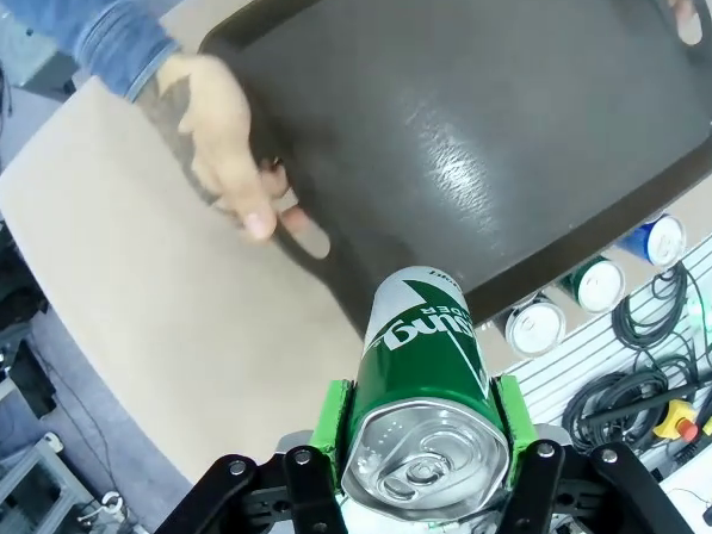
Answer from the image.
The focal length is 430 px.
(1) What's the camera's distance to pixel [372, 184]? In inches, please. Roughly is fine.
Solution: About 13 inches.
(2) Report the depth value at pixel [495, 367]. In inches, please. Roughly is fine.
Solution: About 21 inches.
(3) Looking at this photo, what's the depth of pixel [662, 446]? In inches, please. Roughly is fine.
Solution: About 29 inches.
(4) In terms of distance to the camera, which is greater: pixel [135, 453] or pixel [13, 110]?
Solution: Pixel [135, 453].
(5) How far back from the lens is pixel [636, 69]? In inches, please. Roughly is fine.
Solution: About 12 inches.
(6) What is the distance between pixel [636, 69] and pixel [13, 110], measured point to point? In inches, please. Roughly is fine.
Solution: About 78 inches.
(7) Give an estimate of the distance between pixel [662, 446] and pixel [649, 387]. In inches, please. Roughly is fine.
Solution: About 9 inches.
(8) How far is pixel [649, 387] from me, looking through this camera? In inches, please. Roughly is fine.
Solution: About 27 inches.
